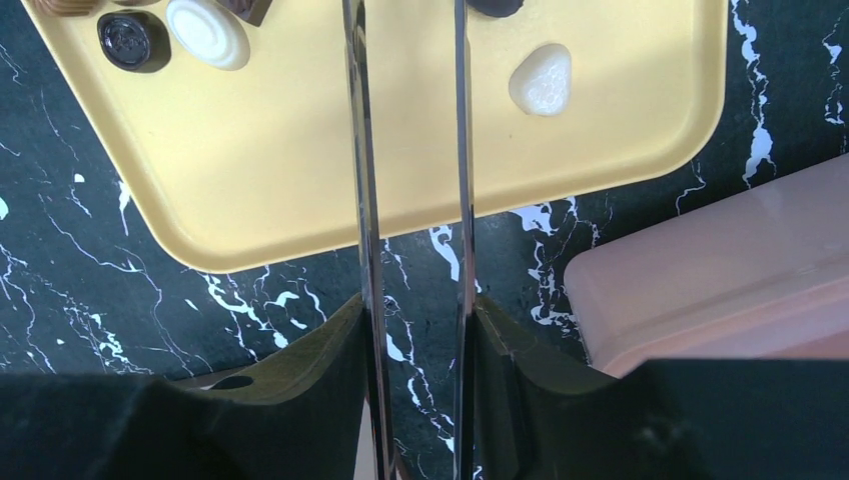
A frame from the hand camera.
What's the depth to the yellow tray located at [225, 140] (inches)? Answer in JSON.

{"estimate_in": 9.1}

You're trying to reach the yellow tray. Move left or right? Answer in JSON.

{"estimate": "left"}

